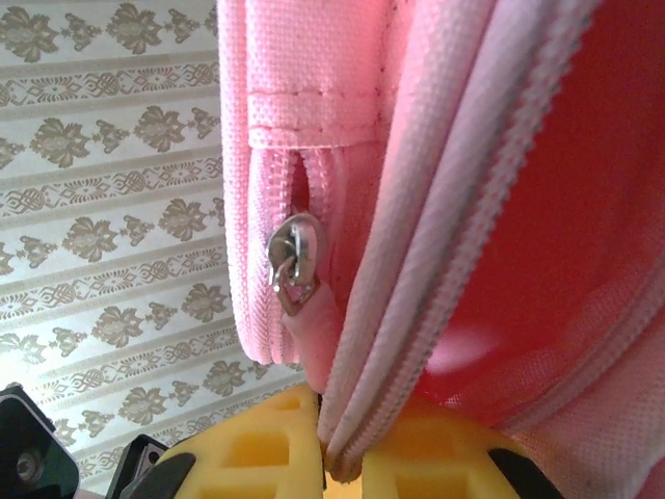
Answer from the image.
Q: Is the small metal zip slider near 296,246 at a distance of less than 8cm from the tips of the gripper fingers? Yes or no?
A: yes
